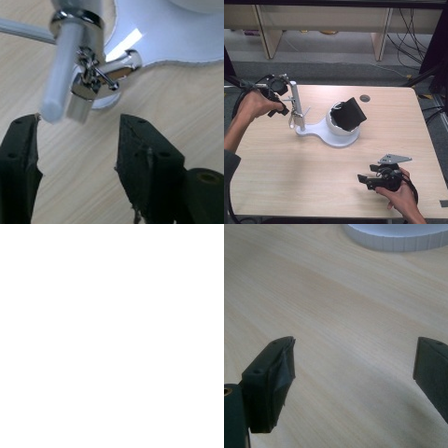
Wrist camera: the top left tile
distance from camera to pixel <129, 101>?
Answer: It's 290 millimetres away.
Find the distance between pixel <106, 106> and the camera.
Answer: Approximately 276 millimetres.
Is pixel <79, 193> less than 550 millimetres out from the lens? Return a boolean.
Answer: true
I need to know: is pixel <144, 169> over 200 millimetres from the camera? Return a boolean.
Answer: false
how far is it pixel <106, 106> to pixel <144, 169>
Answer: 195 millimetres
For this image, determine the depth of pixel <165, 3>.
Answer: That's 288 millimetres.
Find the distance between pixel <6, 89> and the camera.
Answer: 290 millimetres.
